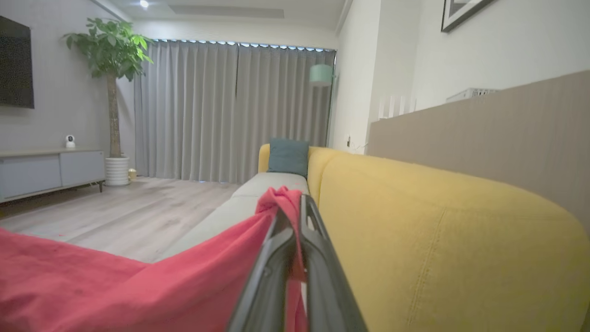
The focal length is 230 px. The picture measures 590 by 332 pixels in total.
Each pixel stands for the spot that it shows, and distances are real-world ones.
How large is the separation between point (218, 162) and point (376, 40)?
9.147ft

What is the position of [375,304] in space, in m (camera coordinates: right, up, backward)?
(0.146, -0.218, -0.408)

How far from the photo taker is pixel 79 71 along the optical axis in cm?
247.5

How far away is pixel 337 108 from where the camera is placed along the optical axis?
283.7 cm

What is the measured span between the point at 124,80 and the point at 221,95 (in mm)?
1380

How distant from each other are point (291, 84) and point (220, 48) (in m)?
1.145

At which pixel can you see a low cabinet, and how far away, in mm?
[46,170], 1923 mm

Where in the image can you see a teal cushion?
(288, 156)

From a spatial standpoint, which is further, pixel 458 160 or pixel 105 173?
pixel 105 173

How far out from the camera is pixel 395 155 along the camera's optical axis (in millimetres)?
1142

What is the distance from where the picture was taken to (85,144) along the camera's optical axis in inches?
104.20

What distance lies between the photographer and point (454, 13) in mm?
1069

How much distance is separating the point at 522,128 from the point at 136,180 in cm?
402.6

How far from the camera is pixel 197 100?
11.180 ft

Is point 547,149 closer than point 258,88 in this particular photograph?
Yes

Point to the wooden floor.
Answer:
(128, 212)

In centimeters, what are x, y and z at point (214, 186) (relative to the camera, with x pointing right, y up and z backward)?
(-116.4, -3.7, -327.9)

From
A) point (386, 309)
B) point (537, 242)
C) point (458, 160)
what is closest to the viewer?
point (537, 242)

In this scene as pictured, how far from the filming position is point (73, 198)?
223.6 cm

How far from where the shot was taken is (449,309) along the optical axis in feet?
1.019
